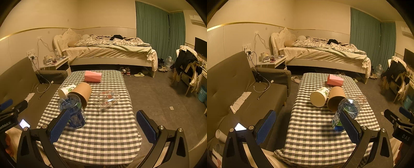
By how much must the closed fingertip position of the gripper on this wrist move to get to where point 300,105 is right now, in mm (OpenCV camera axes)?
(-29, 37, 215)

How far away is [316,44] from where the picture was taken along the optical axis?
144.6 centimetres

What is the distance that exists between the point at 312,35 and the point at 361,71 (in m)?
2.069

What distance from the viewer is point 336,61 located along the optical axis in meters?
1.384

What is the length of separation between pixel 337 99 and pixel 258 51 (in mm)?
1341

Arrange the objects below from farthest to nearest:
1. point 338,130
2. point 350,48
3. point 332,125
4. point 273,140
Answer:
point 350,48
point 273,140
point 332,125
point 338,130

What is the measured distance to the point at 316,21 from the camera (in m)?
2.049

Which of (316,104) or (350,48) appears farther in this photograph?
(350,48)

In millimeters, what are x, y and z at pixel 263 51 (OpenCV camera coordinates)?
(-788, -661, 1153)

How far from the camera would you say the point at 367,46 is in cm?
219.4

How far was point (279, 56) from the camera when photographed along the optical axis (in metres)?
1.215

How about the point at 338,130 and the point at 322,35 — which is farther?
the point at 322,35

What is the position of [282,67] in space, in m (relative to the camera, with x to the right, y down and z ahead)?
(-0.465, -0.390, 1.388)

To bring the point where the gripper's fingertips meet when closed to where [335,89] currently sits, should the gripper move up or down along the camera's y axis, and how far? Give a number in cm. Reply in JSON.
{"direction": "up", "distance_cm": 3.2}

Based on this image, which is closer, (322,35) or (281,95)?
(281,95)

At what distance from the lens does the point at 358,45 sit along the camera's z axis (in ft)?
7.512

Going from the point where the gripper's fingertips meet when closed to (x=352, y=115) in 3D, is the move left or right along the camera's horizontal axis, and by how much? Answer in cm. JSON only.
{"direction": "right", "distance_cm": 12.2}

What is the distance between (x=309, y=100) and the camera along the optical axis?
0.368 m

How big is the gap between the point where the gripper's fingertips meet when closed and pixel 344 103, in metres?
0.131

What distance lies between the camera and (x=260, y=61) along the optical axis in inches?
44.34

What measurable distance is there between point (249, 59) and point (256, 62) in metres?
0.197

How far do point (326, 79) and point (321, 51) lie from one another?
1034 mm

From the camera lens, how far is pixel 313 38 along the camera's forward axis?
1.988 m

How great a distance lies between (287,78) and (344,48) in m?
1.382

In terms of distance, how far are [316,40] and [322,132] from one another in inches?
90.13

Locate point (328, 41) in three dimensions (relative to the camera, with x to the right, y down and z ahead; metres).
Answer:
(0.558, -1.290, 1.859)

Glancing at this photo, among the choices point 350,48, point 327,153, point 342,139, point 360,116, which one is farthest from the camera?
point 350,48
